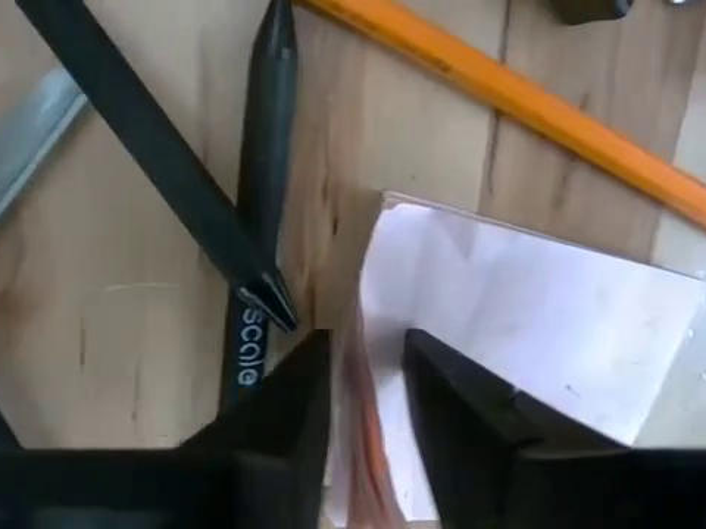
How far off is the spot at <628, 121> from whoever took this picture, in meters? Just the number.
0.109
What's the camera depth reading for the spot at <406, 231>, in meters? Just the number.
0.109
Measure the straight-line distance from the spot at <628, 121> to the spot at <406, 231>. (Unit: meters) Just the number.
0.055
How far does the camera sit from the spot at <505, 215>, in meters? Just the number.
0.112
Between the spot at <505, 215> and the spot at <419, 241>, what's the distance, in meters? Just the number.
0.021
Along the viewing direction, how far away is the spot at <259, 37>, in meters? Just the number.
0.094
